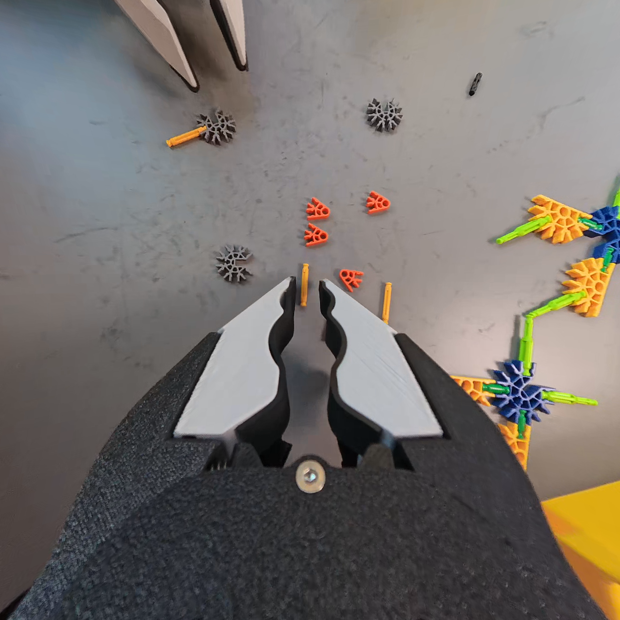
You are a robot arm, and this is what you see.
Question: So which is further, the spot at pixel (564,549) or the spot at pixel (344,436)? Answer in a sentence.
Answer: The more distant is the spot at pixel (564,549).

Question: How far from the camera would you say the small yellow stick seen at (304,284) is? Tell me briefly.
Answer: Estimated at 15.6cm.

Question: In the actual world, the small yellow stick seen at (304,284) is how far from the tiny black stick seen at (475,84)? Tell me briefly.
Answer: roughly 17.5cm

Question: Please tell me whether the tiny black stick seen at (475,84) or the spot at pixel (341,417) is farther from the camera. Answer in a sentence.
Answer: The tiny black stick seen at (475,84) is the farther one.

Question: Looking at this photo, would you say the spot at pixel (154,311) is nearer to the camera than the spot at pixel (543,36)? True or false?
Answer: True.

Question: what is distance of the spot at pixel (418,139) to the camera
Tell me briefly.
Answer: Estimated at 17.0cm.

